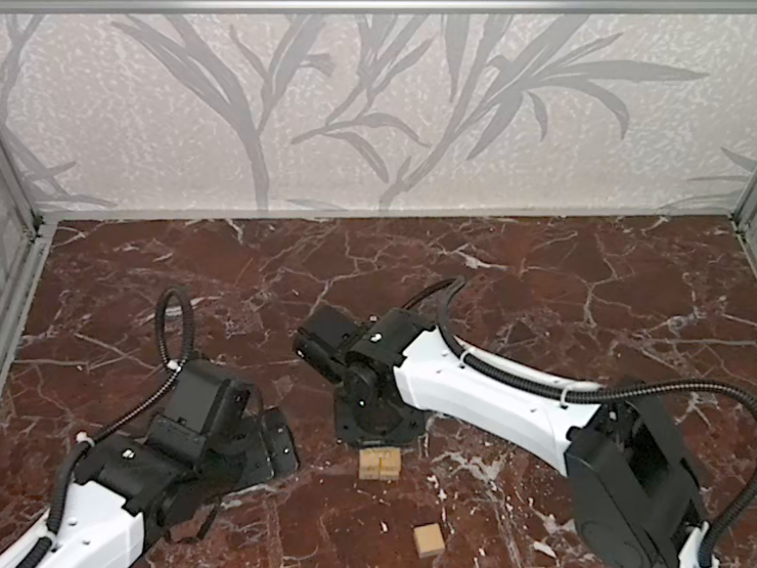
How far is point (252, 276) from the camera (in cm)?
116.8
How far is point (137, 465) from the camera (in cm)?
58.3
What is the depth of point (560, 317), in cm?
111.5
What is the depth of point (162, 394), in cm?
64.5
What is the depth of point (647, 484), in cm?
57.1
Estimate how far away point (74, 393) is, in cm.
103.5
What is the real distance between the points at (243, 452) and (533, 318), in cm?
53.8
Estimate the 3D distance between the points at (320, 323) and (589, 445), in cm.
31.6
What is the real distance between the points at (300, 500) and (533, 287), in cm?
48.3
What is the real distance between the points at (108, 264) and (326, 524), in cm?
54.5
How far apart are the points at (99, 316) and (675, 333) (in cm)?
84.8
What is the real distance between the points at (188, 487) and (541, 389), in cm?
28.9
